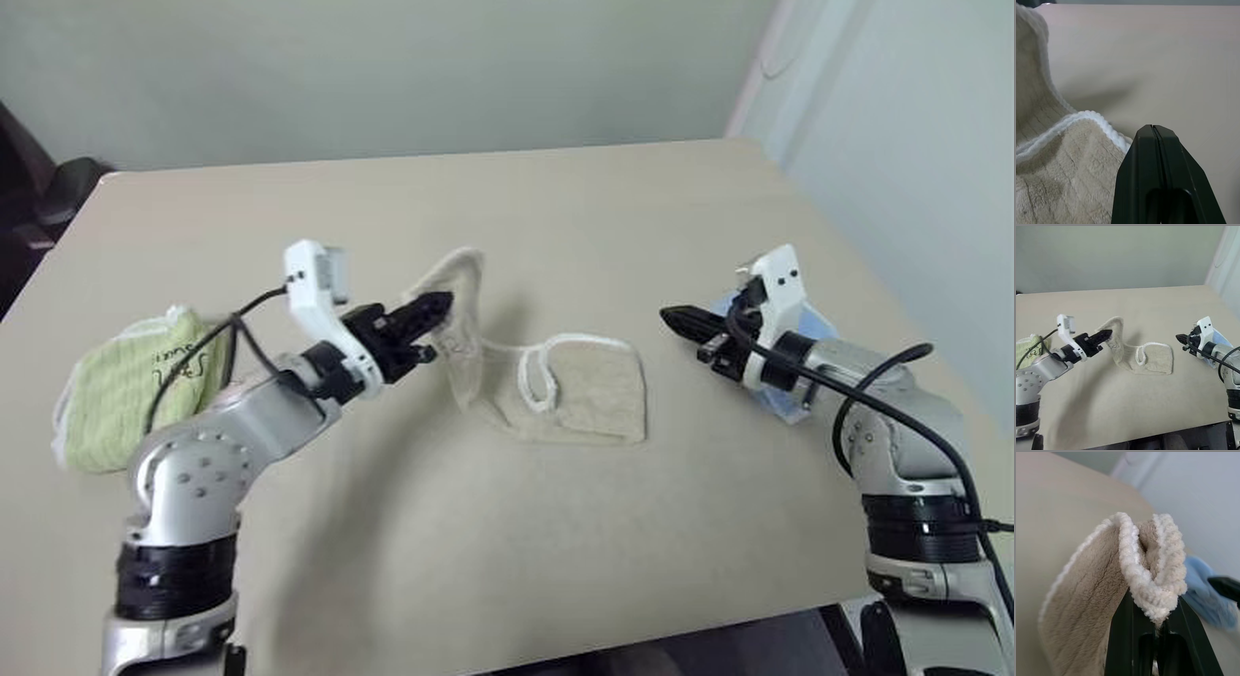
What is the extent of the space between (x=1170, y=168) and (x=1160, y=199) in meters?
0.010

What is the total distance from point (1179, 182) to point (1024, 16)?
190 millimetres

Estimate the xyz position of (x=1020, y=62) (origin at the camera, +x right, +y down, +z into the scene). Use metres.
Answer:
(-0.100, -0.046, 0.173)

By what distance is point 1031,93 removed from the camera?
7.24 inches

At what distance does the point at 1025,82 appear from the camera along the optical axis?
0.178 m

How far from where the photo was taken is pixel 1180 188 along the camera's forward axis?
57 millimetres

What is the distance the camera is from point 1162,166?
0.064 m

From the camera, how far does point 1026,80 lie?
179 mm

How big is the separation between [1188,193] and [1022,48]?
0.186 meters

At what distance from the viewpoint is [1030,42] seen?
17.7 cm

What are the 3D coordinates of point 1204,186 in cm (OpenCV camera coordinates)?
(2.5, 2.4, 6.0)

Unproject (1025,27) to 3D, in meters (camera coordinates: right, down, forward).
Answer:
(-0.095, -0.079, 0.172)

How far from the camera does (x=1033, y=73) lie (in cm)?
18.4

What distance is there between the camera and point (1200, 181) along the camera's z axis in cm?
6.0

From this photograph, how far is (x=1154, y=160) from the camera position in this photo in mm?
65
